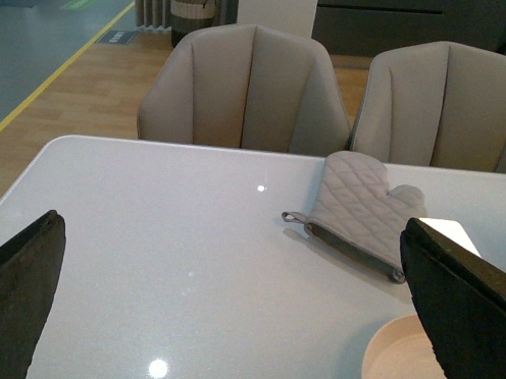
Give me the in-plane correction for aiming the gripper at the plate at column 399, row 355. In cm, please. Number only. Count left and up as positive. (-21.0, -34.0)
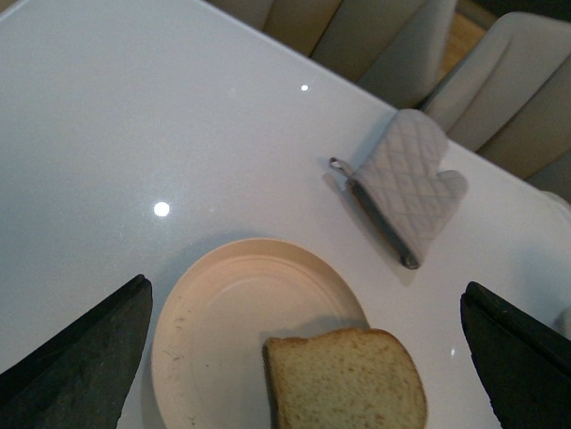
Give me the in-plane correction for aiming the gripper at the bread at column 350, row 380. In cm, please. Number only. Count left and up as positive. (-6.3, -22.7)
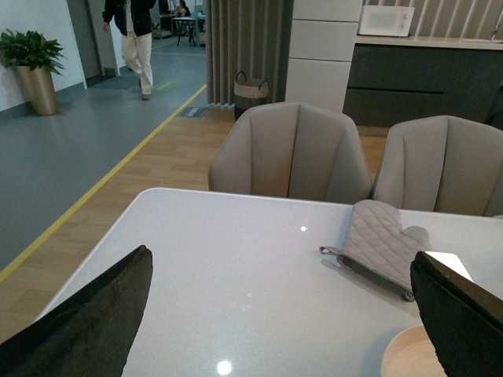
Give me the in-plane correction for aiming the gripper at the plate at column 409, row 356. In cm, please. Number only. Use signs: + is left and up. (-21.0, -34.0)
